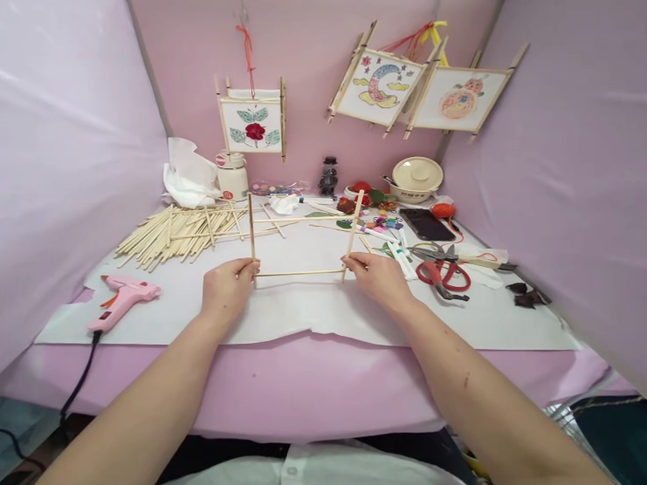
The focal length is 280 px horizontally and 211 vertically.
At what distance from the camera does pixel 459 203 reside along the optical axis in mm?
755

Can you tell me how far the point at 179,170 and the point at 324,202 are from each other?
432 millimetres

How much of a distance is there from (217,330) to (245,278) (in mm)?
97

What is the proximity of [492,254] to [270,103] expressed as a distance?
626 mm

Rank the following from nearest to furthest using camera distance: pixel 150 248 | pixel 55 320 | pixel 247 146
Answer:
pixel 55 320 → pixel 150 248 → pixel 247 146

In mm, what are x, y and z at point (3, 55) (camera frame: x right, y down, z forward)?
(-383, -297, 273)

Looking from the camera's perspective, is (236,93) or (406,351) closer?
(406,351)

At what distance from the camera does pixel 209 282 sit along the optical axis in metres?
0.381

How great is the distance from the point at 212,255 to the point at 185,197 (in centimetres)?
27.9

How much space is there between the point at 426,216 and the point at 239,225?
585mm

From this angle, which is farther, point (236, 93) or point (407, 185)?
point (407, 185)

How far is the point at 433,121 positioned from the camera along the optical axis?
617 millimetres

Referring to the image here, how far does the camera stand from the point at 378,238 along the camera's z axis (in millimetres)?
656

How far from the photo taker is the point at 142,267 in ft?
1.688

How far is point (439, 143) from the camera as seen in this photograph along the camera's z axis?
810mm

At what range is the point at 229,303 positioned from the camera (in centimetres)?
37.1

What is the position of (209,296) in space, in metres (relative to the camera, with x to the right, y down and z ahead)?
(-0.157, 0.096, 0.374)

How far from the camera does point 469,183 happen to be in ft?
2.325

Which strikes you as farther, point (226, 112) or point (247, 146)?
point (247, 146)

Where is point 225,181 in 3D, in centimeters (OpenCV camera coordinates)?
(-28.5, -23.4, 75.8)

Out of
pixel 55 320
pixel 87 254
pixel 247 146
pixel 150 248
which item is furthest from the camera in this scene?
pixel 247 146

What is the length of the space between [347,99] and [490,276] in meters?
0.544

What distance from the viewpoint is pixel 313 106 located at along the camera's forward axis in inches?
27.66
